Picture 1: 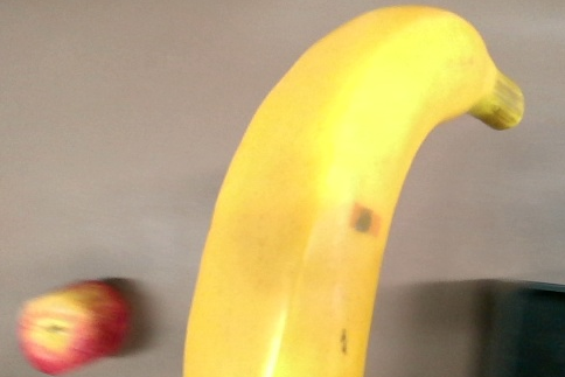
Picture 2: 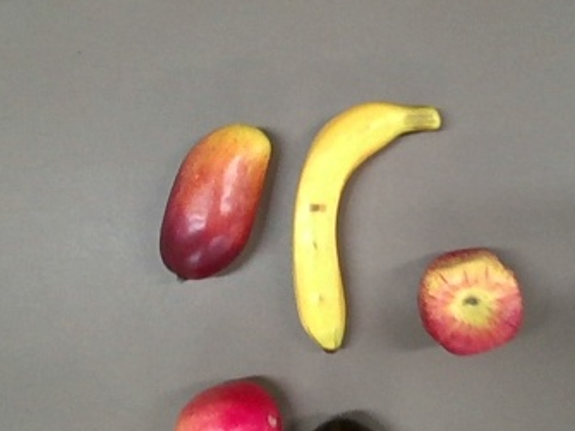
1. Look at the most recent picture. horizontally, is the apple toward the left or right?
right
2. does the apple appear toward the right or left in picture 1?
left
